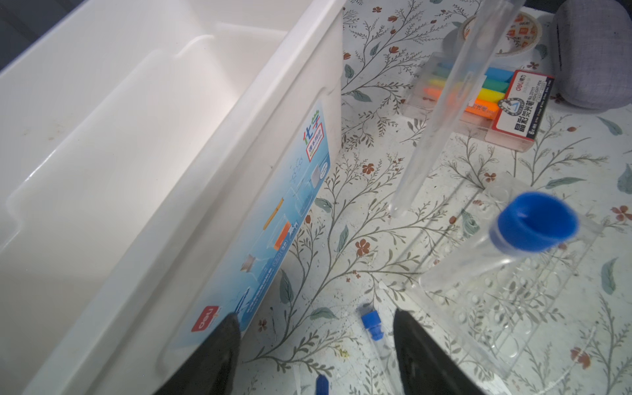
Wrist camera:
Q: Along the hand's own axes, what displacement gets it to the tape roll?
A) 0.276 meters right / 0.134 meters up / 0.284 meters forward B) 0.276 meters left / 0.134 meters up / 0.284 meters forward C) 0.276 meters right / 0.134 meters down / 0.284 meters forward D) 0.276 meters left / 0.134 meters down / 0.284 meters forward
A: A
Q: How far apart sideways are the gripper tips and the white bin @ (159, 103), and in what direction?
A) 0.183 meters right B) 0.183 meters left
A: B
Q: Quick check: fingertips to the white bin, along the approach axis, how far?
A) 0.104 meters B) 0.152 meters C) 0.222 meters
A: C
Q: According to the camera on the gripper, do we move up or down to point at the white bin?
A) up B) down
A: A
